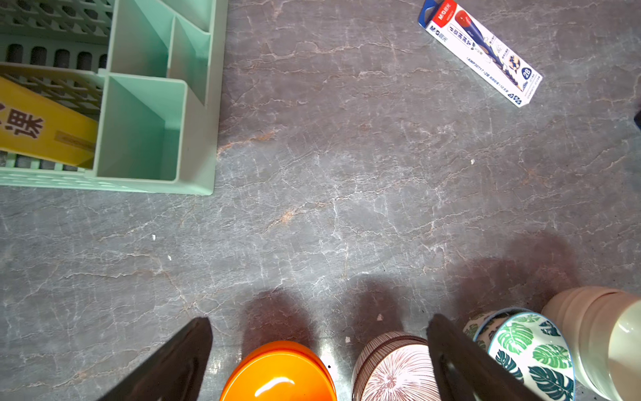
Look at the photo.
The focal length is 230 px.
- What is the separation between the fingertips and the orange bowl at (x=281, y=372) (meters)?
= 0.181
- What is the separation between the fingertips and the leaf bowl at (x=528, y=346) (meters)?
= 0.334
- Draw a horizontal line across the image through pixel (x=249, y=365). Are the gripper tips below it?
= no
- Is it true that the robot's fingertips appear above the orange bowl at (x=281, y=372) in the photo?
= yes
